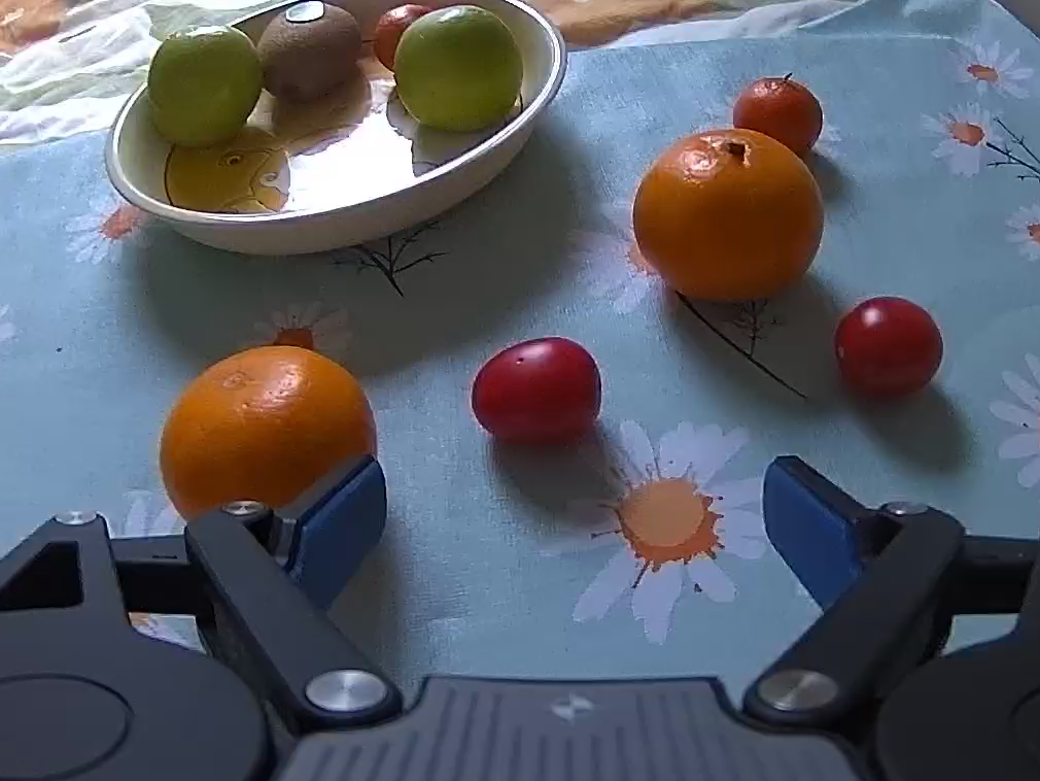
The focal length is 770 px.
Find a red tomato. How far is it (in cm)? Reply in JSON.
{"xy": [538, 391], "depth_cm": 20.3}
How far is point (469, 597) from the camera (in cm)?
18.1
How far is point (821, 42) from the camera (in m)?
0.390
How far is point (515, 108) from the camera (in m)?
0.317
